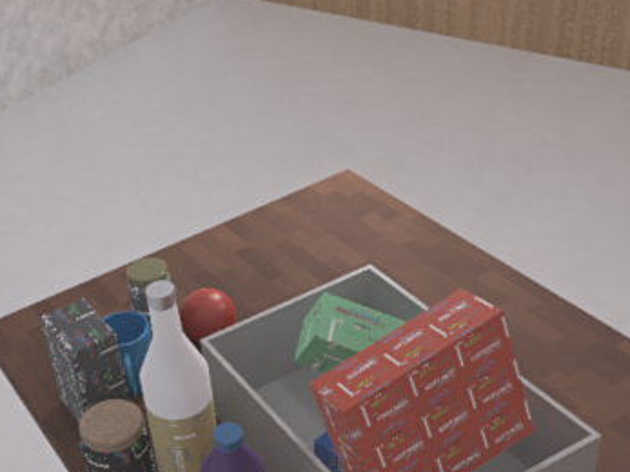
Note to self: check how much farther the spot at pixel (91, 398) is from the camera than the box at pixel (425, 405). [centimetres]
21.7cm.
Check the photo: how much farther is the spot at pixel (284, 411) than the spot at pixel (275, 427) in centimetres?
16.8cm.
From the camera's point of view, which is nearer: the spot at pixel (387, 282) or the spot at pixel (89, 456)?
The spot at pixel (89, 456).
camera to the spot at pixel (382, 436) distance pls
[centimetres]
94.5cm.
